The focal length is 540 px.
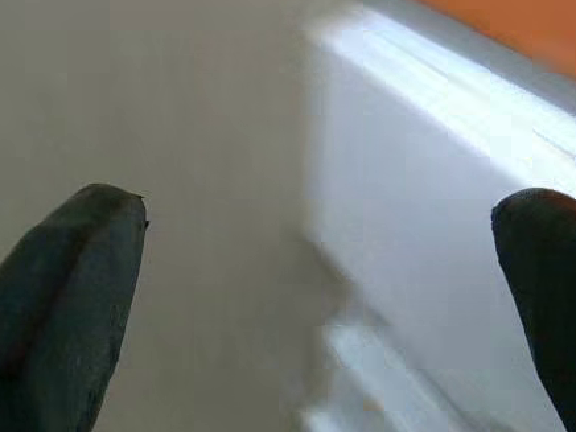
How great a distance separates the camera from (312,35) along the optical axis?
22.7cm

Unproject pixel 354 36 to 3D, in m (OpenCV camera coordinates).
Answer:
(0.028, -0.074, 0.217)

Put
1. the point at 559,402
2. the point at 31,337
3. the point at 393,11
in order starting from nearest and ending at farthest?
1. the point at 31,337
2. the point at 559,402
3. the point at 393,11

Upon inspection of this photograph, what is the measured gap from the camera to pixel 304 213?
31.1 centimetres

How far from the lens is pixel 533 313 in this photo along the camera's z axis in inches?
3.64

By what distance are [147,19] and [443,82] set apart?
10.7 cm

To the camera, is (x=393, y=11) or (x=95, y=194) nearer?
(x=95, y=194)

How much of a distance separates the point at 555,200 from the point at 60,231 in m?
0.076

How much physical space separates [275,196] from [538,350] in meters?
0.205

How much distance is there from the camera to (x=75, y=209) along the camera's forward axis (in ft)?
0.266

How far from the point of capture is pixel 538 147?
0.559ft

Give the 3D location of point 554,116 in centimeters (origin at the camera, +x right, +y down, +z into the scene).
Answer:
(8.4, -3.1, 16.8)

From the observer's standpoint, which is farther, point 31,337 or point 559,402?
point 559,402

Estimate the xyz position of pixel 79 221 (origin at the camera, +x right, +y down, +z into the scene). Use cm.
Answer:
(-3.0, 0.1, 7.7)

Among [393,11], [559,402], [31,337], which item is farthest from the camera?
[393,11]

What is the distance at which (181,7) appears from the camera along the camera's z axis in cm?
18.6

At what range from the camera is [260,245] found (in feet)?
1.010

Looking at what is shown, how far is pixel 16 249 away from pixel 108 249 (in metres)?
0.014

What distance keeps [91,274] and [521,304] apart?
0.072m

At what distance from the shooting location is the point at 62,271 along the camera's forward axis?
67 mm

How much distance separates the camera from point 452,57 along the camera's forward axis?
189mm

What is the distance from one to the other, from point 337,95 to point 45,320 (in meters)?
0.195
